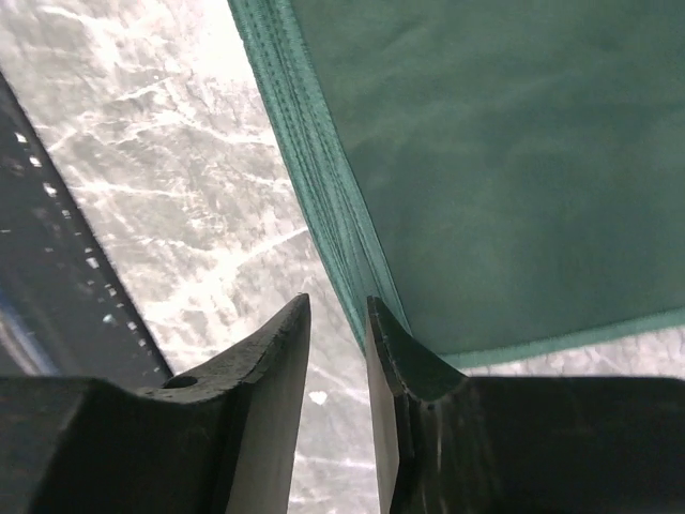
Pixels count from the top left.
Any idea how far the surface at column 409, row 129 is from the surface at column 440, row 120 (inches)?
0.5 in.

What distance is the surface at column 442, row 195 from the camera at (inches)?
7.1 in.

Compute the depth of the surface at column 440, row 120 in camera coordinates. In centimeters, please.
17.0 cm.

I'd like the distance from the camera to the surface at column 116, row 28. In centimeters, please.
16.9 cm.

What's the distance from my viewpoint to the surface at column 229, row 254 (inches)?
7.9 in.

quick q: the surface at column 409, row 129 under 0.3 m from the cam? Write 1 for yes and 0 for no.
1

